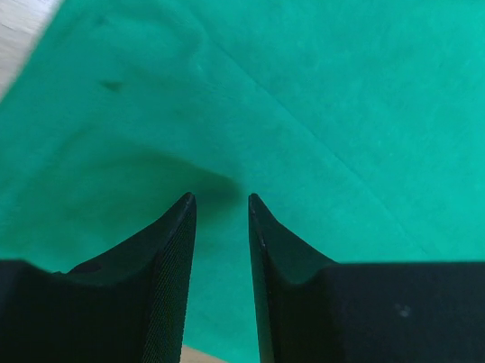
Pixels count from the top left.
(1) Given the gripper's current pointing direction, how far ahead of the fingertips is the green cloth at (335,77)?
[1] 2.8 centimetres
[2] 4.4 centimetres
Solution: [2] 4.4 centimetres
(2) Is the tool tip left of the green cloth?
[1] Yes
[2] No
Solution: [1] Yes
